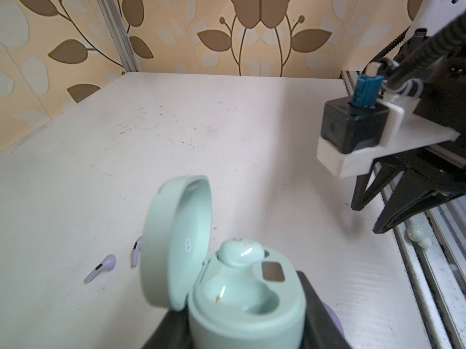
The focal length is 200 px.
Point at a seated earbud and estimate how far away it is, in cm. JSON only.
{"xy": [240, 253], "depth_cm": 8.8}
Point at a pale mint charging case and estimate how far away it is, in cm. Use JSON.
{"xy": [247, 303], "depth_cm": 6.8}
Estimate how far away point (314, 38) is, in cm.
58.5
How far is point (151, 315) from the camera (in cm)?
19.9
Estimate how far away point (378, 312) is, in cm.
19.4
